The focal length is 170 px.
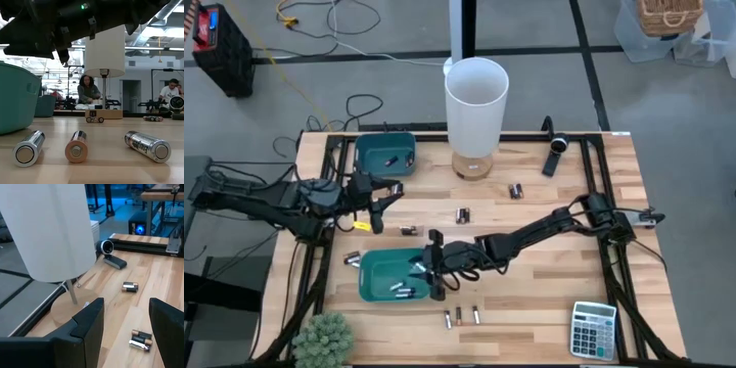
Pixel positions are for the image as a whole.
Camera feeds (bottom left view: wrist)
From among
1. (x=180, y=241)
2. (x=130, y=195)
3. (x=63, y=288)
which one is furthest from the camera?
(x=130, y=195)

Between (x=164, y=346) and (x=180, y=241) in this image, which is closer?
(x=164, y=346)

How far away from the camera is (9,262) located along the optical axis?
2.810 metres

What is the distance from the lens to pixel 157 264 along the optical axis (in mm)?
636

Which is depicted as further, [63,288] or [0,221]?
[0,221]

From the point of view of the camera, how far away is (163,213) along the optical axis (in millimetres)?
2679

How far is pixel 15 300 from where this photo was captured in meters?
1.951

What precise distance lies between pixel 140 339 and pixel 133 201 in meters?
4.997

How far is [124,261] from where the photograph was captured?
650mm

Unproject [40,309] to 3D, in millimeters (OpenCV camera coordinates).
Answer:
(-149, 99, 507)

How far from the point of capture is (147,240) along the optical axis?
2.640 feet

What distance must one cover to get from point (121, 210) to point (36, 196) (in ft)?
14.352

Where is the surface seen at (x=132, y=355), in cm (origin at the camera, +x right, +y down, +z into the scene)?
(9.0, 17.7, 35.7)

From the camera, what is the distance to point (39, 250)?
0.304 metres

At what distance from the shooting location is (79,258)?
0.328m

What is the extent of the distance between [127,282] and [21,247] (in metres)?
0.342

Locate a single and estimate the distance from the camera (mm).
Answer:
(129, 287), 524 mm

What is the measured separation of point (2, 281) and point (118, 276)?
2164 millimetres
